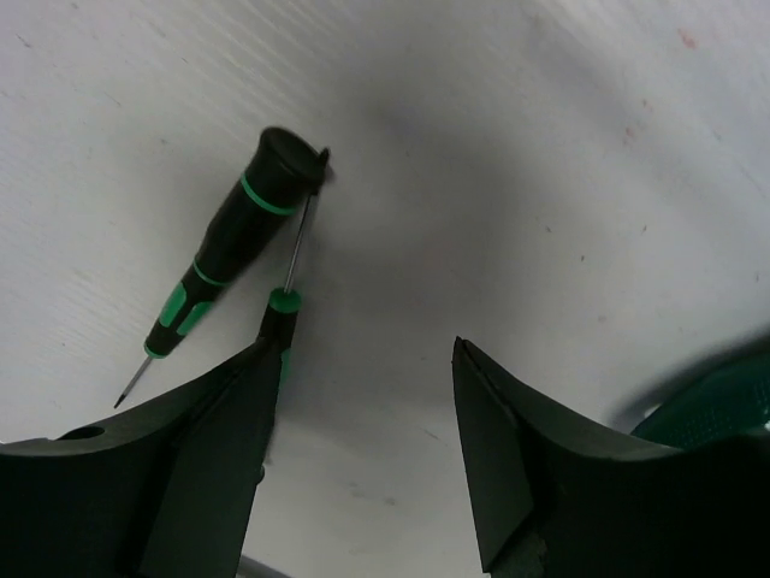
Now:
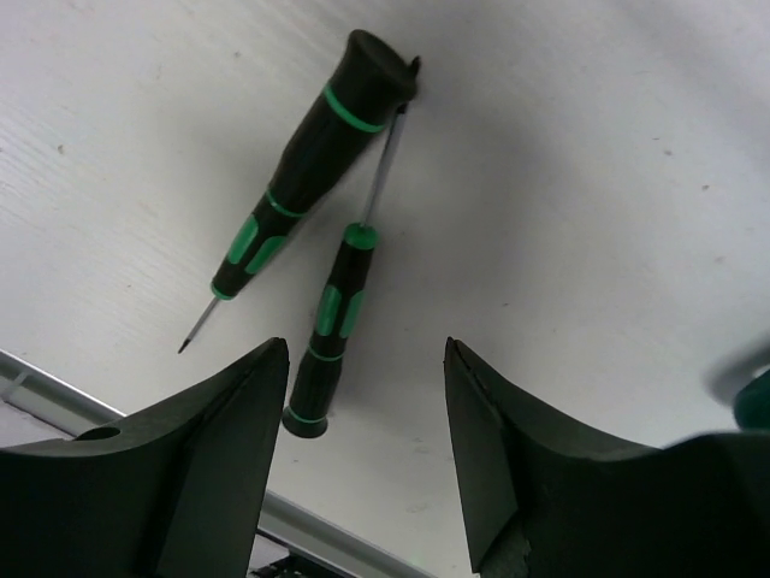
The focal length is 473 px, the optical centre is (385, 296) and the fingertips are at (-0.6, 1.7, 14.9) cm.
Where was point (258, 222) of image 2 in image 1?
[186, 289]
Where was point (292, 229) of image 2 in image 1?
[218, 296]
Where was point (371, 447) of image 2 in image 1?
[309, 493]
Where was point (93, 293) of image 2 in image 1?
[26, 351]
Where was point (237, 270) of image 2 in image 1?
[169, 331]
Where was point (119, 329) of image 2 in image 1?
[54, 385]
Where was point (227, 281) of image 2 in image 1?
[160, 341]
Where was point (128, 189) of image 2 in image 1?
[60, 256]
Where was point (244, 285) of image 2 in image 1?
[176, 346]
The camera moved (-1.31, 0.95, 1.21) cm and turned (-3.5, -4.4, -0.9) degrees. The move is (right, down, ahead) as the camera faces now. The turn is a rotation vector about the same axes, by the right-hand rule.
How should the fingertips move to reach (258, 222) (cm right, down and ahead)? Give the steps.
In image 1: (186, 289)
Lens distortion: small
With the camera's turn undone = (186, 289) rotated by (3.5, 4.4, 0.9) degrees = (227, 258)
Parallax in y = 258 - 222 = 36 px
Pixels from centre = 258 - 296 = -38 px
Depth = (focal length × move down - pixels from centre × move ahead) / parallax = (473 × 0.95 - (-38) × 1.21) / 36 = (449.35 - (-45.98)) / 36 = 495.33 / 36 = 13.8 cm
Right of the camera = (x - centre x) × depth / focal length = (258 - 385) × 13.8 / 473 = -3.7 cm
Down from the camera = (y - centre y) × depth / focal length = (222 - 296) × 13.8 / 473 = -2.2 cm
From the fingertips = (right, down, depth) - fingertips = (-3.7, -2.2, 13.8) - (-0.6, 1.7, 14.9) = (-3.1, -3.9, -1.1) cm
Between the fingers? no
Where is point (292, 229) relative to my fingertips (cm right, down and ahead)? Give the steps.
In image 1: (218, 296)
Lens distortion: small
With the camera's turn undone = (218, 296) rotated by (3.5, 4.4, 0.9) degrees = (258, 265)
Parallax in y = 265 - 229 = 36 px
Pixels from centre = 265 - 296 = -31 px
Depth = (focal length × move down - pixels from centre × move ahead) / parallax = (473 × 0.95 - (-31) × 1.21) / 36 = (449.35 - (-37.51)) / 36 = 486.86 / 36 = 13.5 cm
Right of the camera = (x - centre x) × depth / focal length = (292 - 385) × 13.5 / 473 = -2.7 cm
Down from the camera = (y - centre y) × depth / focal length = (229 - 296) × 13.5 / 473 = -1.9 cm
From the fingertips = (right, down, depth) - fingertips = (-2.7, -1.9, 13.5) - (-0.6, 1.7, 14.9) = (-2.1, -3.6, -1.4) cm
Between the fingers? no
